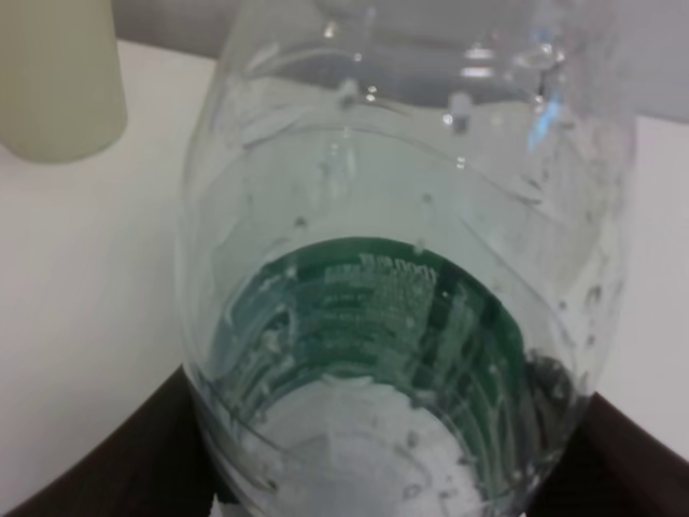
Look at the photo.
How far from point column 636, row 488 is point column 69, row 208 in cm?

20.2 cm.

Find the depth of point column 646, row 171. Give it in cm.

26.3 cm.

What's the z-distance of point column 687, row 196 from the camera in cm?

25.4 cm.

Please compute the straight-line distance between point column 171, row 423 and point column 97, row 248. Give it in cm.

13.5 cm.

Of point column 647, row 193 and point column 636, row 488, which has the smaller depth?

Point column 636, row 488.

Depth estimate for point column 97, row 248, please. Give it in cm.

21.4 cm.

